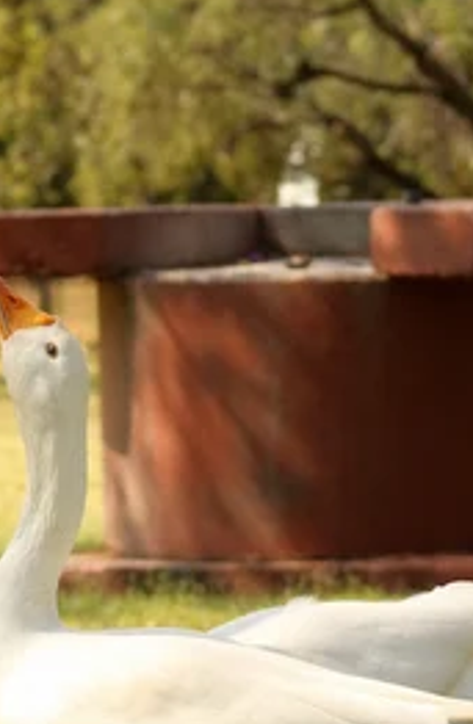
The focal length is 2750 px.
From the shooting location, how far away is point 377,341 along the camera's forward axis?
10541 mm

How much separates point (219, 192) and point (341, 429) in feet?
115

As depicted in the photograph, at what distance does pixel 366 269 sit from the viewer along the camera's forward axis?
35.2ft

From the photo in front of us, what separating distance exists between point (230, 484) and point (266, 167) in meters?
24.7

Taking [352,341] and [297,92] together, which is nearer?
[352,341]

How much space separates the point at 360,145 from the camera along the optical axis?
31013mm

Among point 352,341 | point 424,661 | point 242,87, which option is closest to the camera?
point 424,661

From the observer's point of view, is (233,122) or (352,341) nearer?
(352,341)

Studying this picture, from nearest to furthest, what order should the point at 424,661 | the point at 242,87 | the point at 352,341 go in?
1. the point at 424,661
2. the point at 352,341
3. the point at 242,87

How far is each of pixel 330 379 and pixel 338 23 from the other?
21.1 meters

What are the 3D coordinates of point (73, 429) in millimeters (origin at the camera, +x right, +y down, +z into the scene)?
(-297, 123, 4983)

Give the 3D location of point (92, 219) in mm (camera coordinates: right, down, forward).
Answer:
(-562, -557, 10733)

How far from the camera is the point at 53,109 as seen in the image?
4058 cm

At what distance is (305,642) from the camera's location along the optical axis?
522cm

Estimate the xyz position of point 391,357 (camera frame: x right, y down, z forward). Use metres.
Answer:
(0.59, -0.02, 10.54)

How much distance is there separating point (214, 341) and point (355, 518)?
0.88 meters

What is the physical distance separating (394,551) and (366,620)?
5362 millimetres

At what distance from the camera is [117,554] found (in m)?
11.1

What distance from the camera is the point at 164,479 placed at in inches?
429

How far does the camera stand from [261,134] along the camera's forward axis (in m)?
33.2

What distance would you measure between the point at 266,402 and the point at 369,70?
2157 cm

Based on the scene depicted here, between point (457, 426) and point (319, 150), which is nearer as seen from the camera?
point (457, 426)

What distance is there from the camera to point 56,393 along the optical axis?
16.3ft
